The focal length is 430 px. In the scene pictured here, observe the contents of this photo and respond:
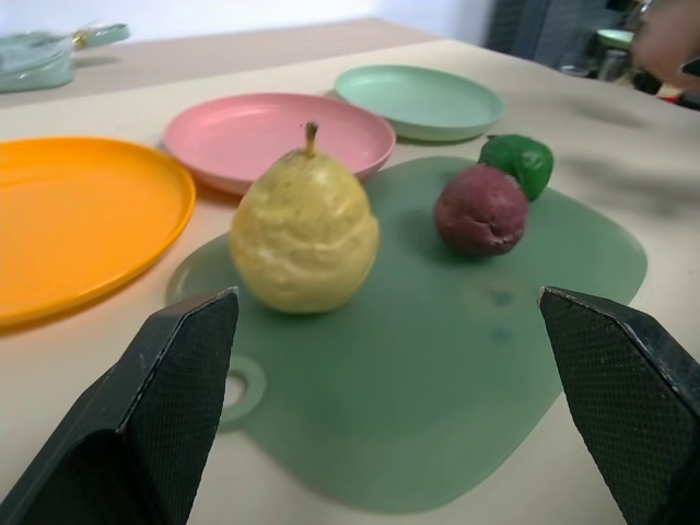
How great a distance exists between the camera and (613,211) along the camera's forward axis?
34.9 centimetres

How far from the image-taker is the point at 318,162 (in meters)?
0.19

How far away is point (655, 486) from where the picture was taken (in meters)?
0.06

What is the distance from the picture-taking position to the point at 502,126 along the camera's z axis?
485 mm

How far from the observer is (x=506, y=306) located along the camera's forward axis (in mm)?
248

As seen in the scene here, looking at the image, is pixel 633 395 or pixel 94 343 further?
pixel 94 343

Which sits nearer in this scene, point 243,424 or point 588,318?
point 588,318

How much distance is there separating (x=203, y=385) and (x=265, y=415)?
11.1 centimetres

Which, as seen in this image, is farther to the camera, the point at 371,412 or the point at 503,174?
the point at 503,174

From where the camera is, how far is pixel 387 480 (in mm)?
165

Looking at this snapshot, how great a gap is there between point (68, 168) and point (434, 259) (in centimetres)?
27.4

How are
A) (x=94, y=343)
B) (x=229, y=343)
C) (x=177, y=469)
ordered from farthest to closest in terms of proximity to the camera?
1. (x=94, y=343)
2. (x=229, y=343)
3. (x=177, y=469)

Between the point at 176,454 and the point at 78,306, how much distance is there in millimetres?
191

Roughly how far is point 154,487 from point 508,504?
0.478ft

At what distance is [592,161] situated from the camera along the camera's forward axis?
0.42m

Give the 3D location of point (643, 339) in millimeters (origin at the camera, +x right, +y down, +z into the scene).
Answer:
(47, 12, 69)

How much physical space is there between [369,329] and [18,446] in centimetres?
15.5

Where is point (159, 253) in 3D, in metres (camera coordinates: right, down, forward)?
(-0.107, -0.006, 0.241)

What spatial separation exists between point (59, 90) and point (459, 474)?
1.738 ft

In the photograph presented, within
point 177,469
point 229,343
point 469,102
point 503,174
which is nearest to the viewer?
point 177,469

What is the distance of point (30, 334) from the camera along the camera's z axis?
20.5cm

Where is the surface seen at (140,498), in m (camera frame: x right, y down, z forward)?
(-0.030, 0.033, 0.060)

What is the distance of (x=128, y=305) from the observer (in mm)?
224
